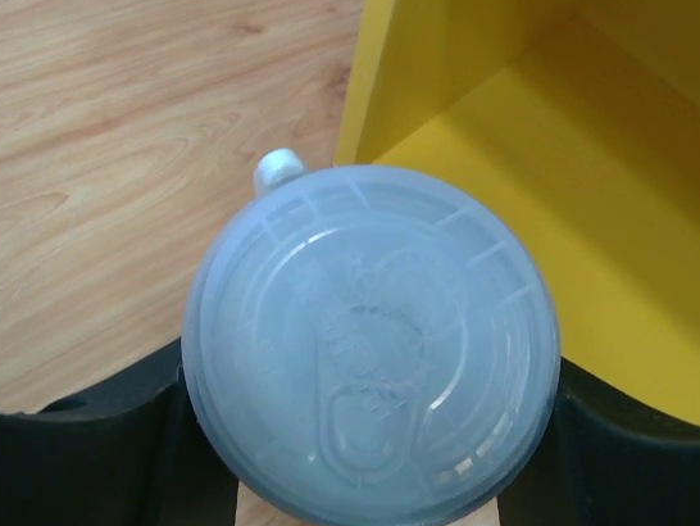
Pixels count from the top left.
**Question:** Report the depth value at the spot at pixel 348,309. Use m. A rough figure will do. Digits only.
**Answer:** 0.09

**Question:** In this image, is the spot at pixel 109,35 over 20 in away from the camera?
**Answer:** No.

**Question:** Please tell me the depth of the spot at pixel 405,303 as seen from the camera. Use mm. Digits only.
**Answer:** 93

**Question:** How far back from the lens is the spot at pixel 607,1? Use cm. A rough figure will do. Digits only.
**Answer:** 32

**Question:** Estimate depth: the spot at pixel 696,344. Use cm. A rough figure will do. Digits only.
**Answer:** 24

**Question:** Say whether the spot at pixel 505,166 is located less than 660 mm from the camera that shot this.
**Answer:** Yes.

